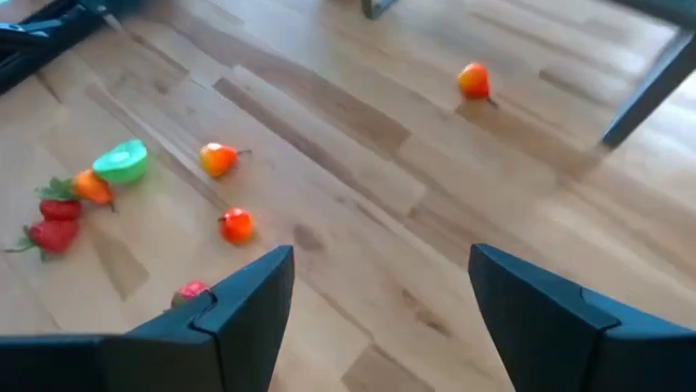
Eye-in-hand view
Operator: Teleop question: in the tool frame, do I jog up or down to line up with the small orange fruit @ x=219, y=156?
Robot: down
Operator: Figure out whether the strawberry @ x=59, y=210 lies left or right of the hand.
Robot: left
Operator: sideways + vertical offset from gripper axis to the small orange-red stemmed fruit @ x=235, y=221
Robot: 116 mm left, 74 mm down
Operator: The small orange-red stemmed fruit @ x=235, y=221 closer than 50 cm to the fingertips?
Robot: yes
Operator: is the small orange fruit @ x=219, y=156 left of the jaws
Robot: yes
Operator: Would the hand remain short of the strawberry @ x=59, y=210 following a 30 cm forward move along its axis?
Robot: no
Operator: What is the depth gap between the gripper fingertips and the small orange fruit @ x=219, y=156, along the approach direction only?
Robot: 239 mm
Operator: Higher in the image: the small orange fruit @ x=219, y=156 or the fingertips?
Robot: the small orange fruit @ x=219, y=156
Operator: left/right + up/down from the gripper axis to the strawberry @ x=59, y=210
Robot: 292 mm left, 74 mm down
